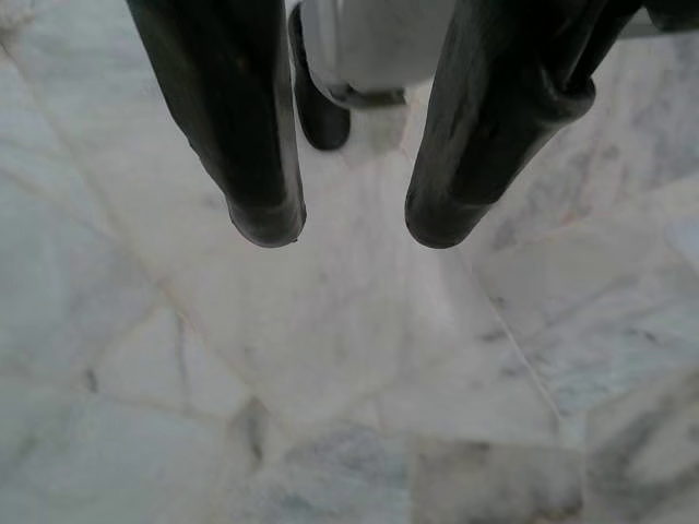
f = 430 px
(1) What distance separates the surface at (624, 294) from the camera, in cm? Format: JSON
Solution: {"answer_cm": 74.8}
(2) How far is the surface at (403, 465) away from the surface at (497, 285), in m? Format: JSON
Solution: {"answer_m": 0.332}
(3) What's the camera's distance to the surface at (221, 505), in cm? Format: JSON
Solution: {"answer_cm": 66.5}
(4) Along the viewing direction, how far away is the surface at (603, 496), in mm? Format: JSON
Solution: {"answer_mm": 822}
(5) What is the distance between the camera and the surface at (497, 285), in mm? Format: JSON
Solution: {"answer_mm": 684}
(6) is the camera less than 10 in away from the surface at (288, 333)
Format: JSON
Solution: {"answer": false}
